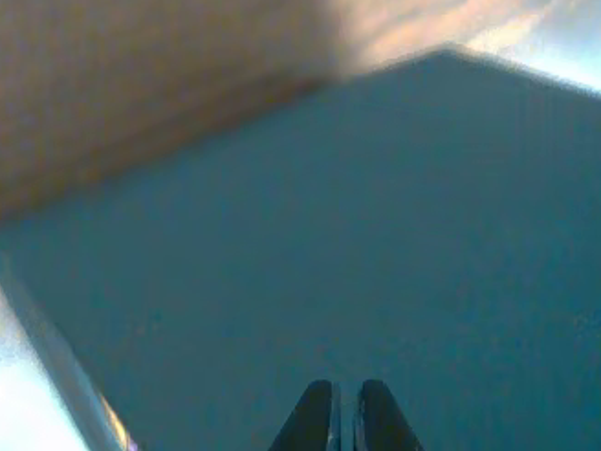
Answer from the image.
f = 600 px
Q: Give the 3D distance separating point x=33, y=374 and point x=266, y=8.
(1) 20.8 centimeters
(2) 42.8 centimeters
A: 1
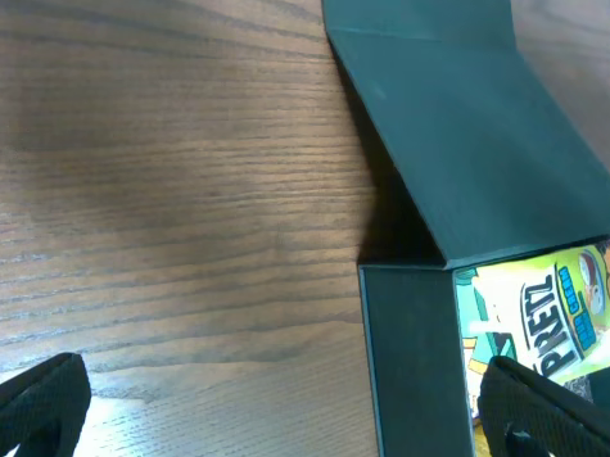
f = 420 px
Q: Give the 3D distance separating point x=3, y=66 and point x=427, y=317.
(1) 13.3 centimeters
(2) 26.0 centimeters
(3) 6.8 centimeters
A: 2
